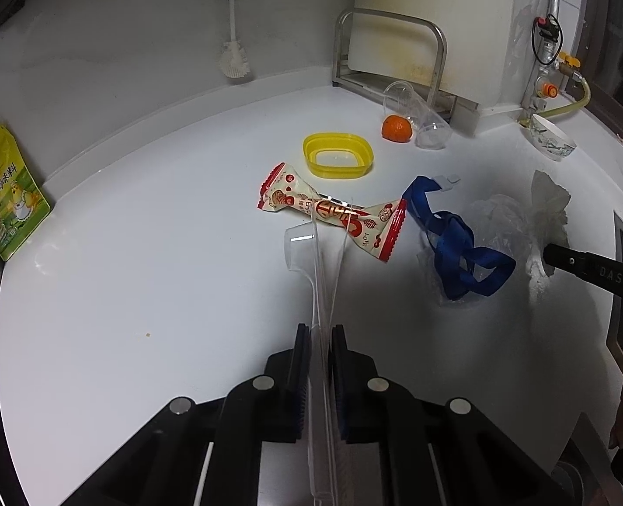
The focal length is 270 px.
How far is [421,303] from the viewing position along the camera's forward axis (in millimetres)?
177

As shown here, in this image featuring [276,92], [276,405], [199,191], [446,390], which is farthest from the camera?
[276,92]

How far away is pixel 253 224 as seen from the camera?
0.723ft

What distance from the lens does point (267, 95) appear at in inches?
15.67

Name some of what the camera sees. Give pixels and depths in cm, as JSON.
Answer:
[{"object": "crinkly snack wrapper", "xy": [332, 210], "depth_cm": 19.3}]

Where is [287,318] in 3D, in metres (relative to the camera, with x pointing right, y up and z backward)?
(-0.016, -0.043, -0.171)

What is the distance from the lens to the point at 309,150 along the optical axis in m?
0.275

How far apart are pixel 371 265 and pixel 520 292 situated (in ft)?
0.459

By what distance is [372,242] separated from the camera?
0.643 ft

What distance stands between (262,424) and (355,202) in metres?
0.206

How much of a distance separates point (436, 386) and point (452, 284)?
68 mm

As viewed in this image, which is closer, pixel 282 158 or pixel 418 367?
pixel 418 367

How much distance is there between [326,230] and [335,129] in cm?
18.2

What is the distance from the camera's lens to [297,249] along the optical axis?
20.1 centimetres

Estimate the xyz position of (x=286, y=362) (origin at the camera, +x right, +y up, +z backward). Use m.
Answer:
(-0.009, -0.039, -0.090)

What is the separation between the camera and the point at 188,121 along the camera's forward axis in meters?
0.346

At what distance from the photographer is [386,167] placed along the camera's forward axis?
0.276 metres

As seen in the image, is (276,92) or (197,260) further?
(276,92)
